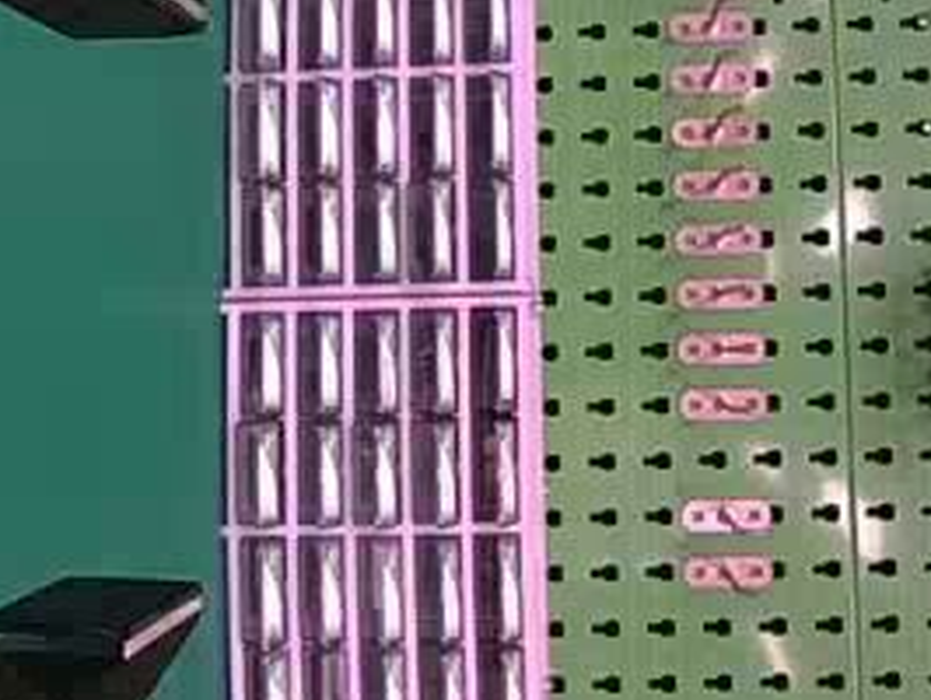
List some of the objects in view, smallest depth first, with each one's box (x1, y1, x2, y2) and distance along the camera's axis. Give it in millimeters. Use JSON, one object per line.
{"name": "pink plastic clip", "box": [686, 556, 774, 592], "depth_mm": 669}
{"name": "pink plastic clip", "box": [682, 500, 774, 536], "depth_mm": 671}
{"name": "pink plastic clip", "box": [682, 388, 777, 424], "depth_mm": 676}
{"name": "pink plastic clip", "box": [679, 332, 770, 368], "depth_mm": 676}
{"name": "pink plastic clip", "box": [679, 276, 774, 312], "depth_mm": 681}
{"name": "pink plastic clip", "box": [676, 224, 766, 256], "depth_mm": 685}
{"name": "pink plastic clip", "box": [672, 168, 763, 203], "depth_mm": 685}
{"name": "pink plastic clip", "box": [672, 116, 760, 147], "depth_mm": 695}
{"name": "pink plastic clip", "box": [672, 63, 756, 94], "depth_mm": 698}
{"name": "pink plastic clip", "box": [668, 10, 752, 46], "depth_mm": 700}

